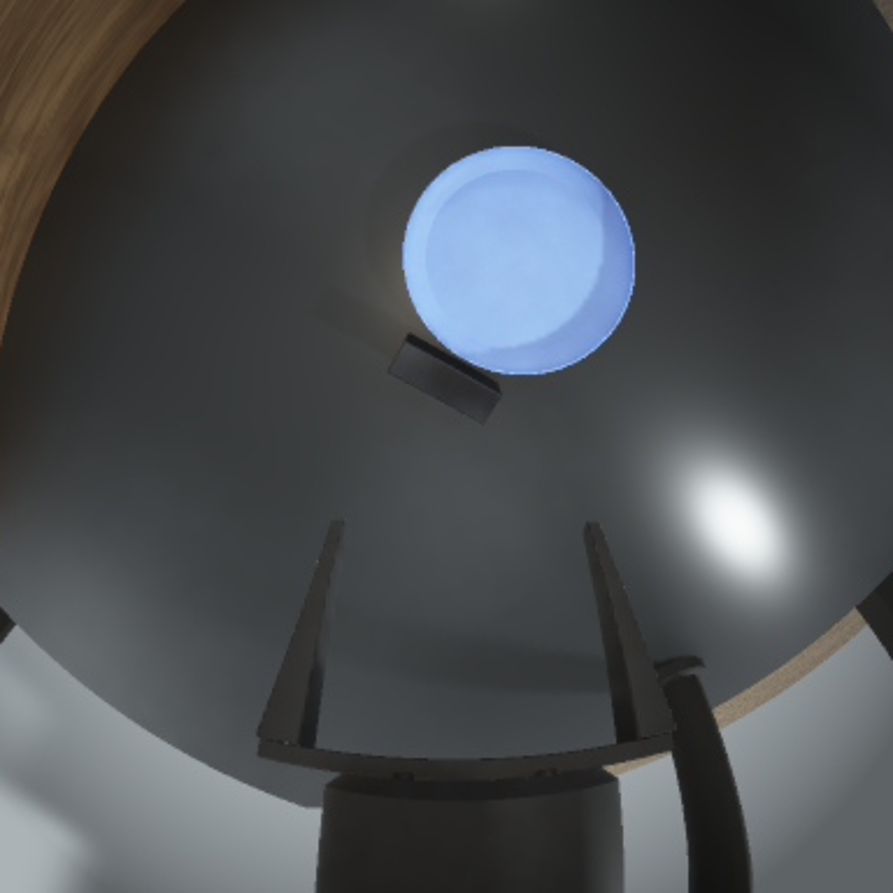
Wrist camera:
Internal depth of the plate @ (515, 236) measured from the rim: 1.1 centimeters
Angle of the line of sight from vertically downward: 26 degrees
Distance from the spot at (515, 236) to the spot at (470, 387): 9.1 centimeters
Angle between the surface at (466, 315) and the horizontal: 1 degree
